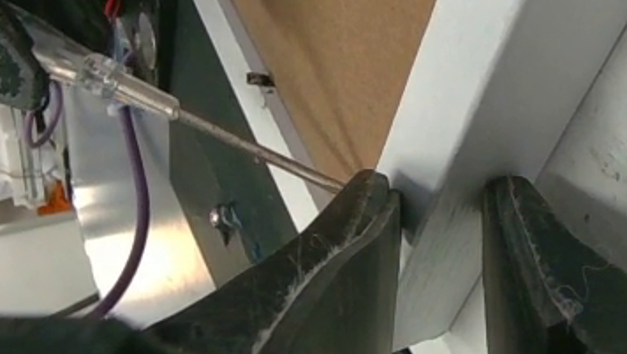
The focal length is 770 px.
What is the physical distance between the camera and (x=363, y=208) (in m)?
0.12

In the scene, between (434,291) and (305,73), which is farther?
(305,73)

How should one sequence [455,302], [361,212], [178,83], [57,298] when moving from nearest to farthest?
[361,212], [455,302], [178,83], [57,298]

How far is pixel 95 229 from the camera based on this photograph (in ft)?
2.65

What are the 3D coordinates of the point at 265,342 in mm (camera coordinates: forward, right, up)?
(72, -4, -15)

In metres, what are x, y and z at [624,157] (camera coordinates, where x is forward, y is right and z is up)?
(0.123, 0.052, 0.003)

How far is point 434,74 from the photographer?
127mm

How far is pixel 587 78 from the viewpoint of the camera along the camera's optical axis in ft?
0.40

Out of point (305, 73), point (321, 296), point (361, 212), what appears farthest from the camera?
point (305, 73)

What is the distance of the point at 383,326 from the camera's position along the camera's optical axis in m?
0.12

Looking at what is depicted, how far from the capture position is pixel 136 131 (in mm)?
523

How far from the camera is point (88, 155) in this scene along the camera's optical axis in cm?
75.9

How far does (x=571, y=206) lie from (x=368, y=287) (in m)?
0.05

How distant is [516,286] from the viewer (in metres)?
0.09

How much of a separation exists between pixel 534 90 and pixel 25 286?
290.0 cm

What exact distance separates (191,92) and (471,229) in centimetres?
24.8

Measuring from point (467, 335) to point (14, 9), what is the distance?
129mm

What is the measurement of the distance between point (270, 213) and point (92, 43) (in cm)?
13.0

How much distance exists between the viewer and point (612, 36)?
0.12 meters

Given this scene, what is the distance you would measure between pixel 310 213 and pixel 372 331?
0.12 meters

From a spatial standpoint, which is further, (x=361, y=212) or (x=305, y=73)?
(x=305, y=73)

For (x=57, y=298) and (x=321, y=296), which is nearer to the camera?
(x=321, y=296)

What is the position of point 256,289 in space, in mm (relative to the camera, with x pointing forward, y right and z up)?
(90, -6, -12)
